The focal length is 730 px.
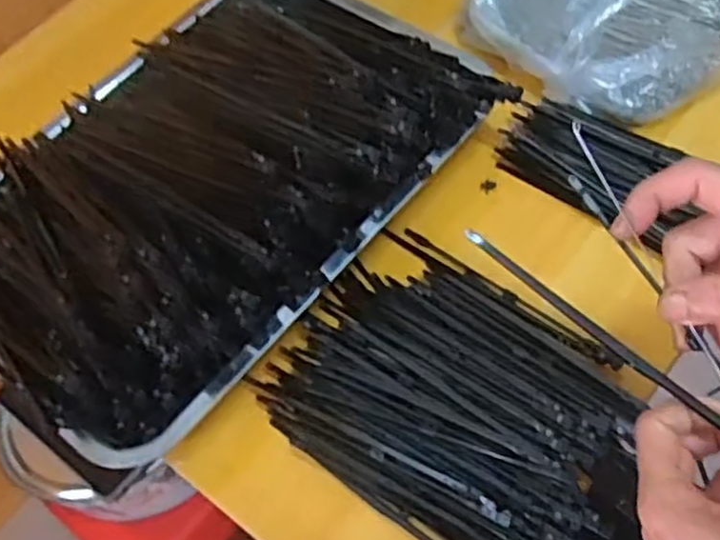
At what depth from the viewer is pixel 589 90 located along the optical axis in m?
0.50

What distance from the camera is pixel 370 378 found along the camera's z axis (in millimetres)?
433

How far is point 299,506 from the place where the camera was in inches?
16.99

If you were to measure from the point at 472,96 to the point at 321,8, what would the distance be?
0.16 metres

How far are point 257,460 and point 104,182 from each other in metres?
0.19

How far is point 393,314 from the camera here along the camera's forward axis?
1.517 feet

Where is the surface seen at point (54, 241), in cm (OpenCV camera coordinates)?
(-16.8, -1.3, 49.4)

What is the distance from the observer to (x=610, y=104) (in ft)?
1.60

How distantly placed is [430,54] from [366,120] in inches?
3.69

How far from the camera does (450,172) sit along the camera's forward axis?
0.52m

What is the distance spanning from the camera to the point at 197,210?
1.552 feet

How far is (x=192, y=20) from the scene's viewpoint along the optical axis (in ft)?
1.93

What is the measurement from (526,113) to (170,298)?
0.861 feet

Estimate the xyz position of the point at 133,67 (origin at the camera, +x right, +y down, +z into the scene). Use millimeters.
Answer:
(-148, -140, 598)

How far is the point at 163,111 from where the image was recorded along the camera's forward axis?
0.53 m

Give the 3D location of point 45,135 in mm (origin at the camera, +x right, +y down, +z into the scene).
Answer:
(-199, -86, 578)
